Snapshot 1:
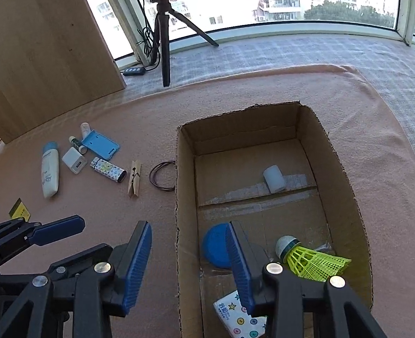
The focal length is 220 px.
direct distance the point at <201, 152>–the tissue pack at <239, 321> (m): 0.217
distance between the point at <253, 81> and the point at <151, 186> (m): 0.267
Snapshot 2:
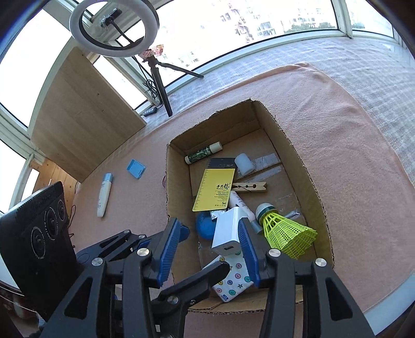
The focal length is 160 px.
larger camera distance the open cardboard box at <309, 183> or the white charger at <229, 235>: white charger
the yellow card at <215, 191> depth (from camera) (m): 0.227
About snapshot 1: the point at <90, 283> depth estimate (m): 0.062
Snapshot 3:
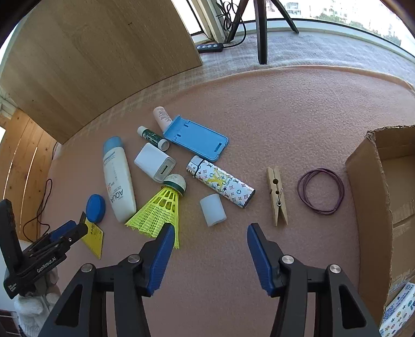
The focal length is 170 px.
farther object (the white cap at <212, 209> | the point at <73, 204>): point at <73, 204>
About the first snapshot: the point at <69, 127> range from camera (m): 0.446
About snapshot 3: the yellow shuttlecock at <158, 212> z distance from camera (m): 0.148
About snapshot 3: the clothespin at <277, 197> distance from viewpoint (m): 0.146
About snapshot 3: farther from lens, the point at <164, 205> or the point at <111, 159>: point at <111, 159>
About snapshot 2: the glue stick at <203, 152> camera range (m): 0.277
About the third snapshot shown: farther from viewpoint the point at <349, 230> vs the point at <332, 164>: point at <332, 164>
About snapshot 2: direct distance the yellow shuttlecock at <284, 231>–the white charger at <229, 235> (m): 0.057
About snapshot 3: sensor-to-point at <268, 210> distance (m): 0.155
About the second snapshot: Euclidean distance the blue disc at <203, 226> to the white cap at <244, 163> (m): 0.106
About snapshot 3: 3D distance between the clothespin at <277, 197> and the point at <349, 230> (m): 0.091
